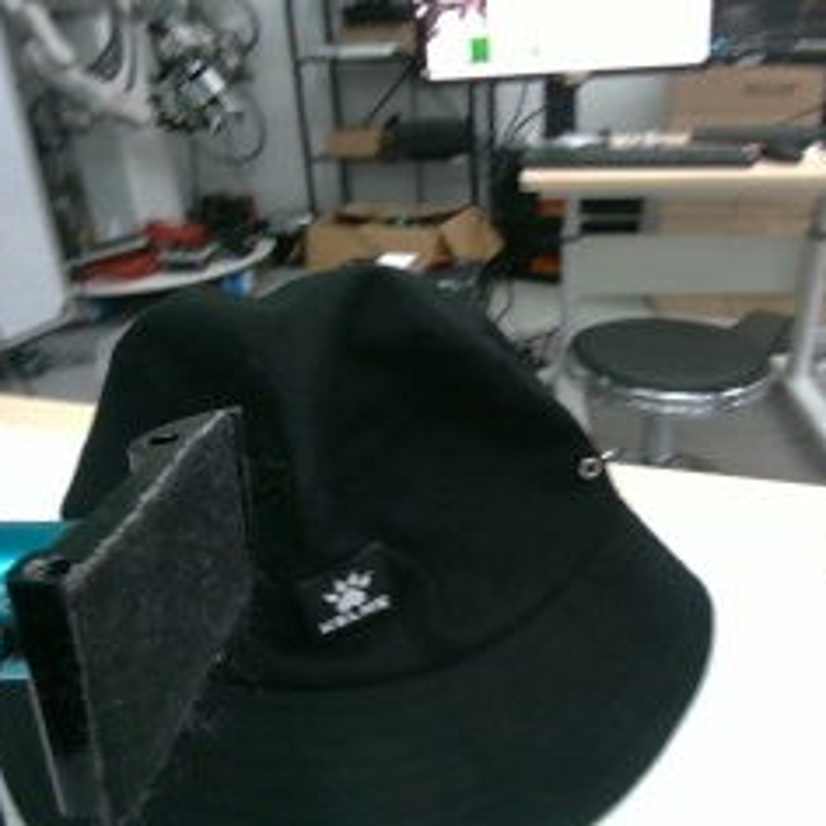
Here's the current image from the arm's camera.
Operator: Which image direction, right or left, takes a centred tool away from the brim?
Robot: left
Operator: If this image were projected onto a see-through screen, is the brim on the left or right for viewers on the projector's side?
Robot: right
